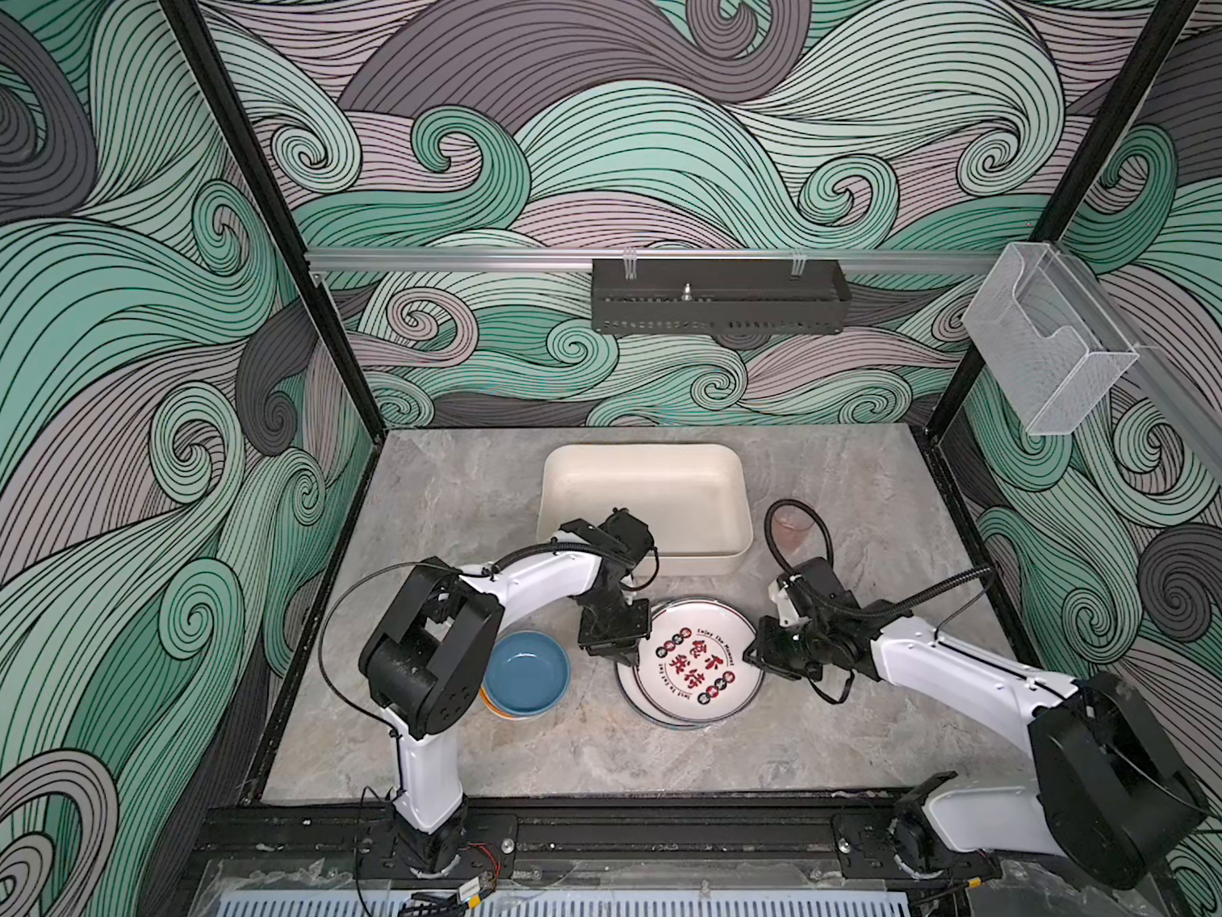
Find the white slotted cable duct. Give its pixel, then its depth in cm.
(683, 909), 71.0 cm
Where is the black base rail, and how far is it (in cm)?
(249, 836), 76.2 cm
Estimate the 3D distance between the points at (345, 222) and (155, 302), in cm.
34.0
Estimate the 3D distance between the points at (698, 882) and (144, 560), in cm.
76.6
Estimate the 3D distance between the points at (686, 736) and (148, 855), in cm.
66.3
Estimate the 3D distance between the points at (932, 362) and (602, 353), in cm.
66.3
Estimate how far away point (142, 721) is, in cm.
67.9
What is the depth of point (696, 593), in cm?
100.0
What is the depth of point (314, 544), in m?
1.04
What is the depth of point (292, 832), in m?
0.76
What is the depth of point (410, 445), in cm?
122.1
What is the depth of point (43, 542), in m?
0.56
